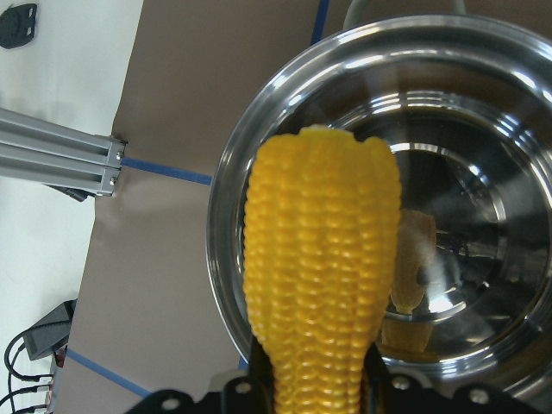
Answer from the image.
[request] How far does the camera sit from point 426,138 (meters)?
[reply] Close to 0.294 meters.
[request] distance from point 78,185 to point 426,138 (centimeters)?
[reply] Close to 35.5 centimeters.
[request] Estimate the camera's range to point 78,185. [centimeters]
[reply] 43.1 centimeters from the camera.
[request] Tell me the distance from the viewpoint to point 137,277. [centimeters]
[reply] It's 45.6 centimeters away.
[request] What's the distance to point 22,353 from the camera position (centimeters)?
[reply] Estimated at 60.8 centimeters.
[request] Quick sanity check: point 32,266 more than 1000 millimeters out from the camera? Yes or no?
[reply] no
